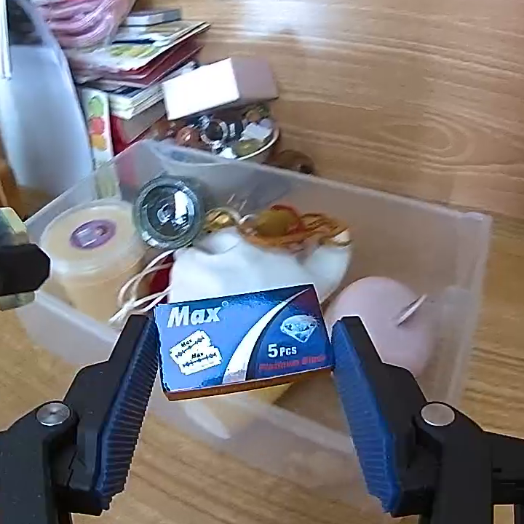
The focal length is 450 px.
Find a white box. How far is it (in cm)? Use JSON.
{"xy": [233, 81], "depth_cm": 33.9}
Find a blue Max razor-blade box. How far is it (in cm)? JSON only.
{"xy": [270, 337], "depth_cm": 12.1}
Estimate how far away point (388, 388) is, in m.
0.086
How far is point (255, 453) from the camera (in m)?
0.193
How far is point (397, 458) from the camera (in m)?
0.068
